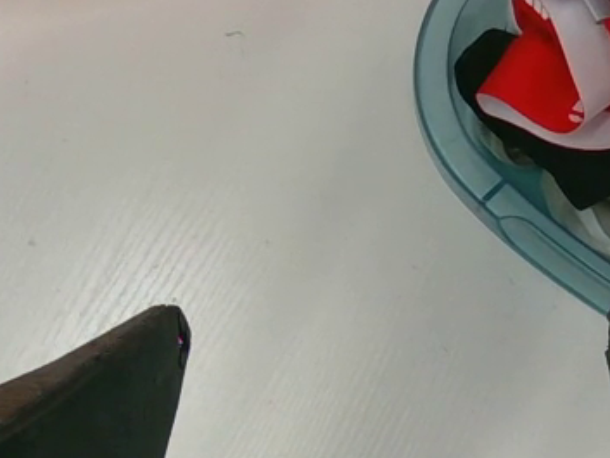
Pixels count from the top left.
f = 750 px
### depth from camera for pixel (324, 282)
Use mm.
400 millimetres.

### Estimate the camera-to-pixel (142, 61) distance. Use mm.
436 millimetres.

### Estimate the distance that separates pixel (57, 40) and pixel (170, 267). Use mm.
148 millimetres.

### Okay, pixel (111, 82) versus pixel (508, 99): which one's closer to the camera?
Pixel (508, 99).

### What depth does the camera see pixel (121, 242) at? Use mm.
419 millimetres.

